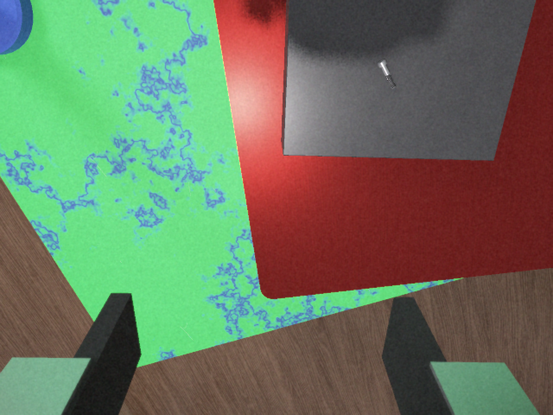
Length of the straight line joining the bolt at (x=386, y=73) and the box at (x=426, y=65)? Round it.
Approx. 0.04 metres

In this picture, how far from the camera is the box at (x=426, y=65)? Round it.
Approx. 0.36 metres

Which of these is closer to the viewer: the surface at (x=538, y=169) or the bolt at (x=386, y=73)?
The bolt at (x=386, y=73)

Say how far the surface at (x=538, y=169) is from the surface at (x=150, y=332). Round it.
Approx. 0.54 metres

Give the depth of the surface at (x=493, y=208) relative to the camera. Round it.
Approx. 0.48 metres

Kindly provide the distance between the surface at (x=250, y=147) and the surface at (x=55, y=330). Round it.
Approx. 1.24 metres

